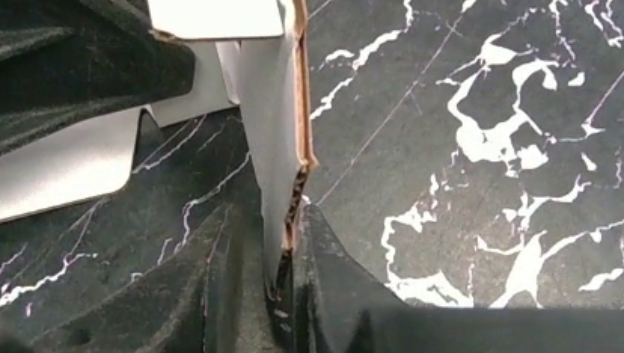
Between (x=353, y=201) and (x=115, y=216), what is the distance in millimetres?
61

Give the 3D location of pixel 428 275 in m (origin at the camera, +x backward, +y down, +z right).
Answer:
(-0.163, 0.024, 0.029)

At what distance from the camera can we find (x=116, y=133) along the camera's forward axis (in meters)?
0.174

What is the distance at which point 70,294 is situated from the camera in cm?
15.8

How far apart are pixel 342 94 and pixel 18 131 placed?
87 millimetres

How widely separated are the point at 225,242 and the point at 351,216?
0.140ft

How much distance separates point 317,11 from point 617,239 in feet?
0.342

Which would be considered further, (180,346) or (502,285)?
(502,285)

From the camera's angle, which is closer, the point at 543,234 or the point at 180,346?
the point at 180,346

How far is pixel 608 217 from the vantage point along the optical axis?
17.2 centimetres

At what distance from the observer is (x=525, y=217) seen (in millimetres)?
171

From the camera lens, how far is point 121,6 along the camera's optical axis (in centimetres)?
12.9

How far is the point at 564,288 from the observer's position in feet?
0.536

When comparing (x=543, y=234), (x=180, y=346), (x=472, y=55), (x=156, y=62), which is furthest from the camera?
(x=472, y=55)

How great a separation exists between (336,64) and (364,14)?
0.020 meters

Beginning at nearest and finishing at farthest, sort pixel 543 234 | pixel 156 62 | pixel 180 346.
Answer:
pixel 180 346, pixel 156 62, pixel 543 234

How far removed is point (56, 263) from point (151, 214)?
0.084 ft

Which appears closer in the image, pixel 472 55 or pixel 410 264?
pixel 410 264

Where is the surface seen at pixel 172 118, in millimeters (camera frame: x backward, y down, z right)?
(-177, -16, -38)

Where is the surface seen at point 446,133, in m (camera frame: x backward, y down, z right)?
(-0.180, -0.012, 0.037)

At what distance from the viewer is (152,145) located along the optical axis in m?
0.175

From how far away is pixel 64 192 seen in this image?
166mm

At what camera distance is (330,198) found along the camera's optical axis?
0.560 feet
